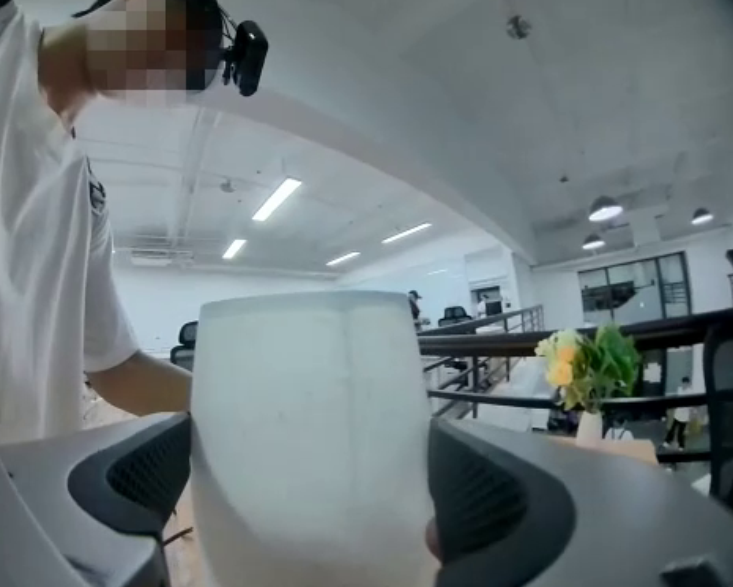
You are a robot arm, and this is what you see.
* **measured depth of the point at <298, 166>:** 124.6 inches.
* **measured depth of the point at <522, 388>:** 101.2 inches.
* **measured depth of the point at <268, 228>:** 194.6 inches.
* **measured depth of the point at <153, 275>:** 153.7 inches.
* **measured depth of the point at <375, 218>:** 212.9 inches.
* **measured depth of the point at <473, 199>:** 94.5 inches.
